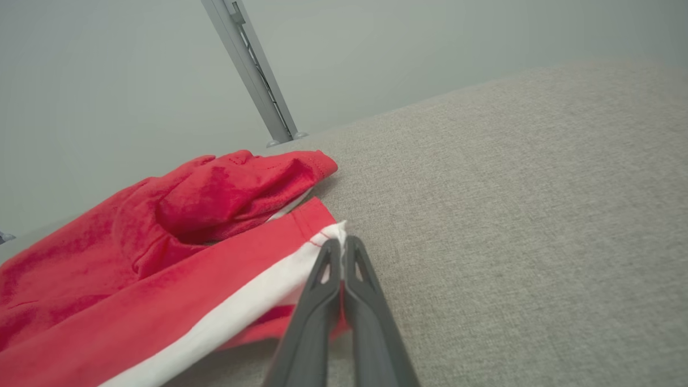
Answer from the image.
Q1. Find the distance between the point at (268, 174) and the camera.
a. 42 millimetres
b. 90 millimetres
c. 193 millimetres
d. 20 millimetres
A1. c.

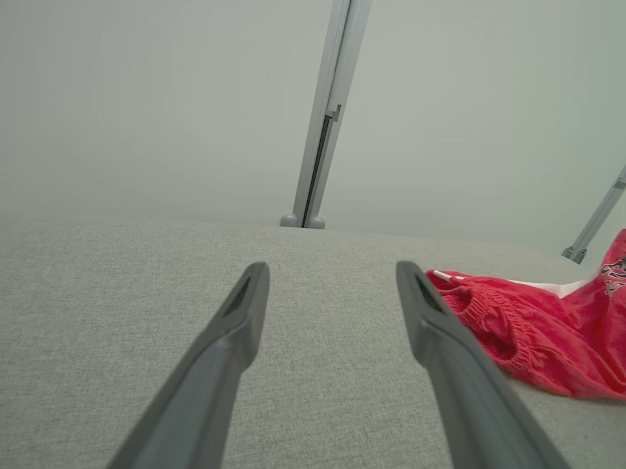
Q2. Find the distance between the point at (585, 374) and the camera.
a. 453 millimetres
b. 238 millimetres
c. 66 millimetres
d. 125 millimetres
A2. b.

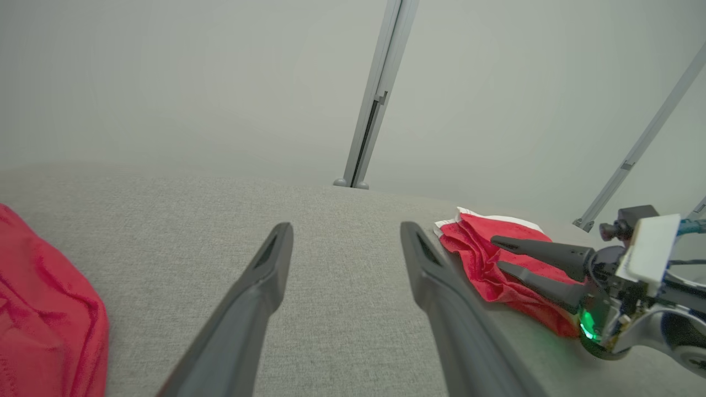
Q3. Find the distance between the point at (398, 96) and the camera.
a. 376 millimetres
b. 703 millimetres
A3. b.

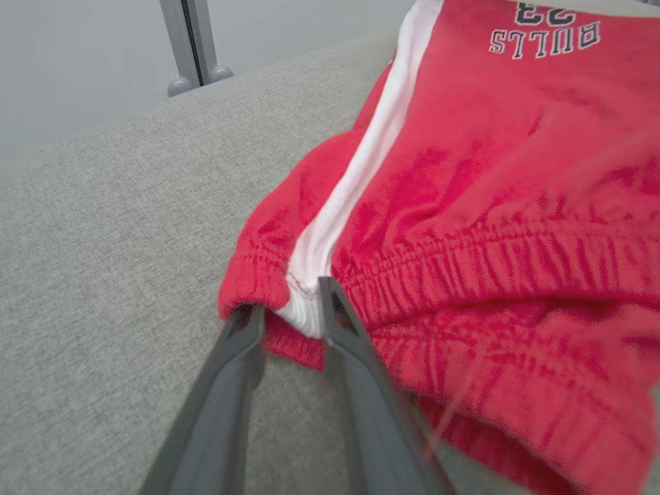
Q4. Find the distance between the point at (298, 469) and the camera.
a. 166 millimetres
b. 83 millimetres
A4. b.

